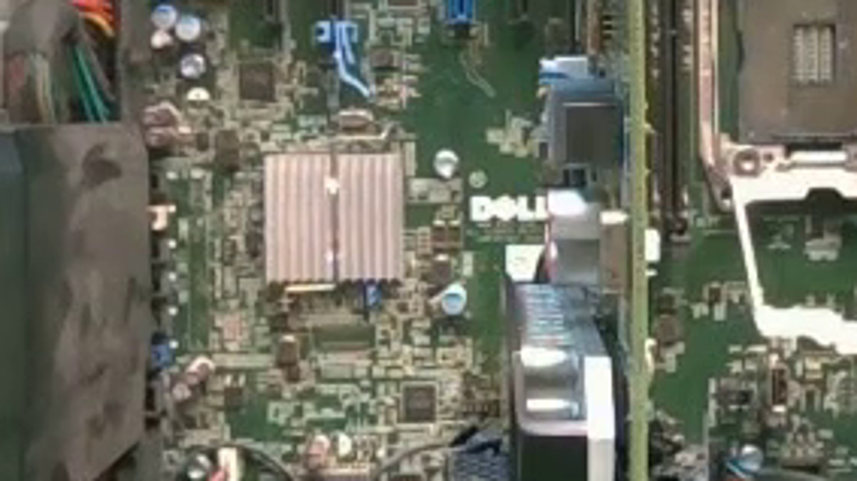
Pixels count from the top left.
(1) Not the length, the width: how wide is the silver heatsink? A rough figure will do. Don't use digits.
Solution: Four centimetres
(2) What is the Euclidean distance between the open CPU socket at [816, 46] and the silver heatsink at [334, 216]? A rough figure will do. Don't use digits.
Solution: Seventeen centimetres
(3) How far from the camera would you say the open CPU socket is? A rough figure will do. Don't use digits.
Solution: Thirty-nine centimetres
